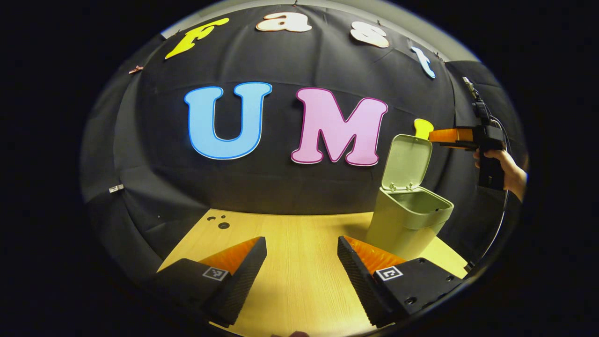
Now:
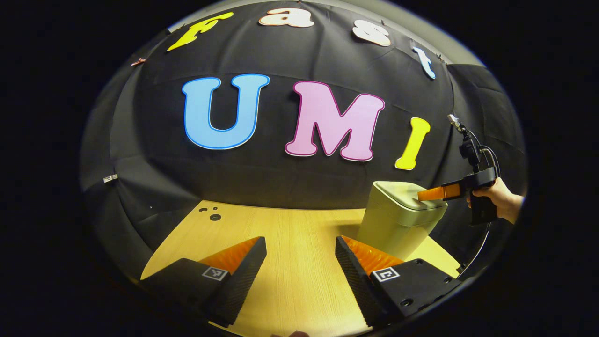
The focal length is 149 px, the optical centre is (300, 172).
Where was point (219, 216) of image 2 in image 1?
[227, 224]
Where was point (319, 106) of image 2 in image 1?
[323, 113]
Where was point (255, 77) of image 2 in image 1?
[258, 85]
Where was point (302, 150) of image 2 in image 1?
[307, 158]
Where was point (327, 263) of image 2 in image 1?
[336, 266]
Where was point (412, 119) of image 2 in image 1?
[416, 120]
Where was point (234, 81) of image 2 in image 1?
[236, 90]
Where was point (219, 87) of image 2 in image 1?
[221, 96]
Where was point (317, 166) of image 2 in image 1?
[324, 173]
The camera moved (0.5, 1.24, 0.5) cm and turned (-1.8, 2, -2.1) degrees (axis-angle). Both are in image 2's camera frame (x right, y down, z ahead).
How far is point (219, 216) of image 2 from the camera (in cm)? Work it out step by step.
Same point in image 1: (227, 224)
Lens distortion: too large to triangulate
Depth ≈ 54.6 cm
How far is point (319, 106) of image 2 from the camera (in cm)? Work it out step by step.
Same point in image 1: (323, 113)
Lens distortion: too large to triangulate
Depth ≈ 45.2 cm
